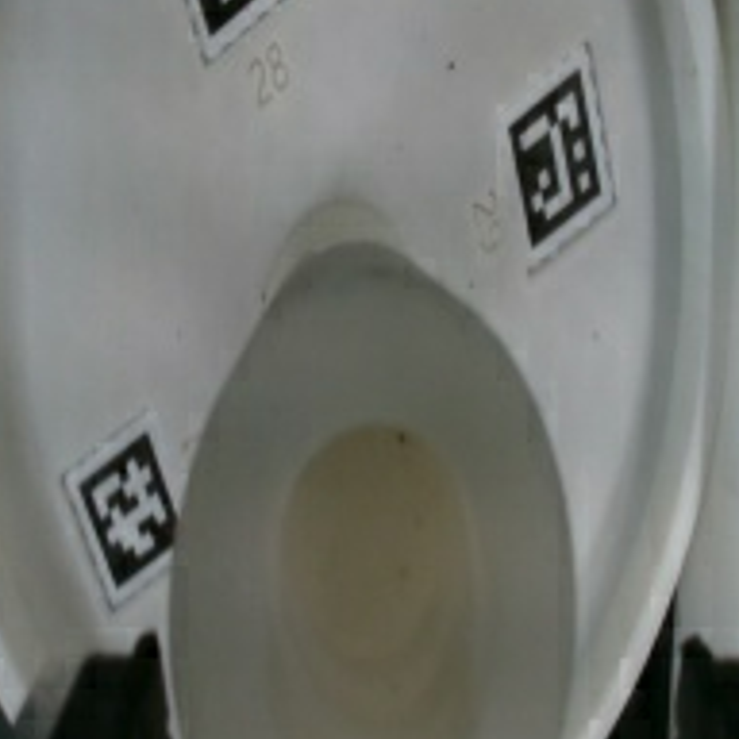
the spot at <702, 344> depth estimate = 153 mm
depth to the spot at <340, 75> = 148 mm
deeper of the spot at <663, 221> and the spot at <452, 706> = The spot at <663, 221>
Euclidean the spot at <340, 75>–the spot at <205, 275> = 44 mm
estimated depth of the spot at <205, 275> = 154 mm
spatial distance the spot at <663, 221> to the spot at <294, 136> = 95 mm
